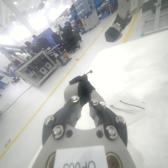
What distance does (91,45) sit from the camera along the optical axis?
3.06 m

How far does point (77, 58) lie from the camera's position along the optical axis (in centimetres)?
289.5

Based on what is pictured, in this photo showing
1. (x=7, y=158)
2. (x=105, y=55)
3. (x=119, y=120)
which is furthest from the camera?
(x=7, y=158)

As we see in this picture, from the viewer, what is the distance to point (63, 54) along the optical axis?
3005mm

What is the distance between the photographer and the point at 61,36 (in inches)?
141.64

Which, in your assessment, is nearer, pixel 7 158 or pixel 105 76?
pixel 105 76

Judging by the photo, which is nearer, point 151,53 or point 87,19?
point 151,53

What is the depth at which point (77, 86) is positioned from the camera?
0.11 m

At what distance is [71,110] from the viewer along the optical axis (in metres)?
0.08

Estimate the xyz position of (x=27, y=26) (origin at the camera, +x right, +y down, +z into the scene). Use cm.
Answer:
(-338.8, -342.4, 431.4)

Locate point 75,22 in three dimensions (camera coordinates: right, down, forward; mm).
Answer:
(-572, -4105, 4724)

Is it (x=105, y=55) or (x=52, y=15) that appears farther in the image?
(x=52, y=15)

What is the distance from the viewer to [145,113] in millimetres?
232

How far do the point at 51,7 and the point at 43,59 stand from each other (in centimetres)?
441.0

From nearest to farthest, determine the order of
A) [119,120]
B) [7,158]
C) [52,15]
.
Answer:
1. [119,120]
2. [7,158]
3. [52,15]

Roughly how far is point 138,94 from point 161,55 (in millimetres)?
247

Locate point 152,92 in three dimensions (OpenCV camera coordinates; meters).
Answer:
(0.255, 0.033, 0.258)

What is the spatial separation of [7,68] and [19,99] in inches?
69.50

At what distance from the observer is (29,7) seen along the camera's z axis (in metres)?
4.49

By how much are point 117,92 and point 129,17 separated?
27.1 centimetres

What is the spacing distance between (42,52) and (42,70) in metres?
0.71

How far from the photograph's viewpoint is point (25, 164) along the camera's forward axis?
3.683ft

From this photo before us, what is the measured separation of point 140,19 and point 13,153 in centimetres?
466.7
